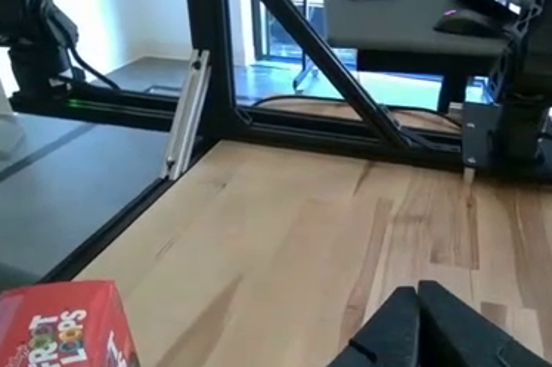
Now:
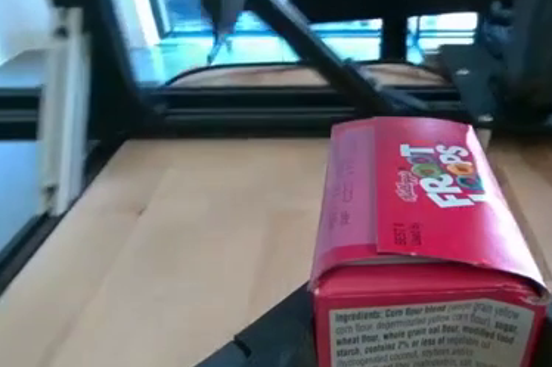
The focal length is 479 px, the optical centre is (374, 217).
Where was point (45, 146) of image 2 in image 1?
[173, 136]
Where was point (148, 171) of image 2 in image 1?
[231, 162]
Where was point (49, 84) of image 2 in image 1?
[182, 96]
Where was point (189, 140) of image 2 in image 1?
[262, 146]
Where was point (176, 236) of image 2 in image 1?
[242, 204]
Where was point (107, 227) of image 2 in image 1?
[201, 192]
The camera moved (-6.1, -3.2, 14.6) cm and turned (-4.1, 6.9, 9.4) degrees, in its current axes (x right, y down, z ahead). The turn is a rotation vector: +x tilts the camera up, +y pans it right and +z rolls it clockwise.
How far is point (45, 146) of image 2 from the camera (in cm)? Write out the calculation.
Same point in image 1: (173, 136)
Lens distortion: small
Without the rotation = (173, 136) rotated by (4.1, -6.9, -9.4) degrees = (84, 136)
Parallax in x = 84 − 45 = 39 px
Pixels from centre = 84 − 374 = -290 px
Depth = (focal length × move right − pixels from centre × move ahead) ÷ parallax = (479 × (-6.1) − (-290) × 14.6) ÷ 39 = (-2921.9 − (-4234)) ÷ 39 = 1312.1 ÷ 39 = 33.6 cm
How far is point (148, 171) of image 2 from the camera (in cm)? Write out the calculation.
Same point in image 1: (231, 162)
Lens distortion: small
Without the rotation = (231, 162) rotated by (4.1, -6.9, -9.4) degrees = (154, 154)
Parallax in y = 154 − 171 = -17 px
Pixels from centre = 154 − 217 = -63 px
Depth = (focal length × move down − pixels from centre × move ahead) ÷ parallax = (479 × (-3.2) − (-63) × 14.6) ÷ (-17) = (-1532.8 − (-919.8)) ÷ (-17) = -613 ÷ (-17) = 36.1 cm
